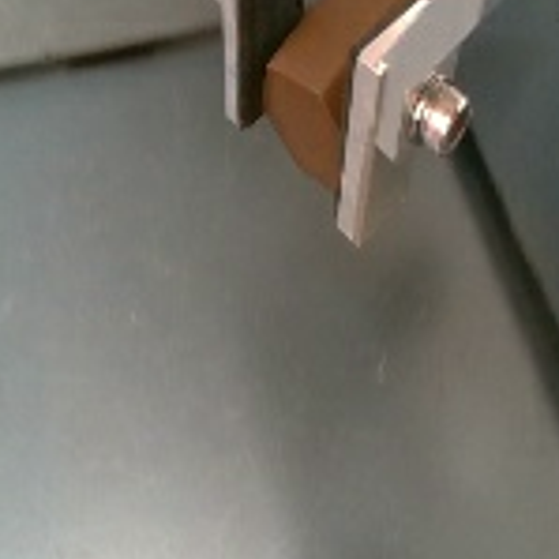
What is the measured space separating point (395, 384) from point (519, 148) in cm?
7.8

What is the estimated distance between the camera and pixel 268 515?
167 mm

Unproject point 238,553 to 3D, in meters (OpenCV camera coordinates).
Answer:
(-0.011, 0.056, 0.162)

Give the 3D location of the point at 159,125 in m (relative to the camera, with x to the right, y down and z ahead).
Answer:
(-0.048, -0.047, 0.236)

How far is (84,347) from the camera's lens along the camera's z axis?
0.626 ft

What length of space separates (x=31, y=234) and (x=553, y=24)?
0.637ft

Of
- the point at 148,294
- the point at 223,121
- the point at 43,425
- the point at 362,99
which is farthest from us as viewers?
the point at 223,121

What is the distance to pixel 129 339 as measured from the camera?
192 mm

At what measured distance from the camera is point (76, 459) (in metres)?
0.174

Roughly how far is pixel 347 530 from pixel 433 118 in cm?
9.3

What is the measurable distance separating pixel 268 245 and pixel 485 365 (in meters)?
0.079

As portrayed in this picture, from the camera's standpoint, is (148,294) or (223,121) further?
(223,121)

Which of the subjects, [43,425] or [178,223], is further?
[178,223]

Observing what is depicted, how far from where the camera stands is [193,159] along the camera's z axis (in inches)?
8.97

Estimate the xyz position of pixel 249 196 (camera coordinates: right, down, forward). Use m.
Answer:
(-0.011, -0.023, 0.219)

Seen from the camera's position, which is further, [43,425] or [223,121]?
[223,121]

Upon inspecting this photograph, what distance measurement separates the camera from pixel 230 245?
20.9 cm

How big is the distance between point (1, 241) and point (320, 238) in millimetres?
115

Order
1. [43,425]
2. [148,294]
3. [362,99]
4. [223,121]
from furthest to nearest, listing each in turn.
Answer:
[223,121], [148,294], [43,425], [362,99]

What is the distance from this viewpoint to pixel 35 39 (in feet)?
0.795

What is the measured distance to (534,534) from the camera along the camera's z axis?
0.164 metres

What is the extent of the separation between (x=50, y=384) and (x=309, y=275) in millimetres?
89

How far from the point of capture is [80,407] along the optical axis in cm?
18.2
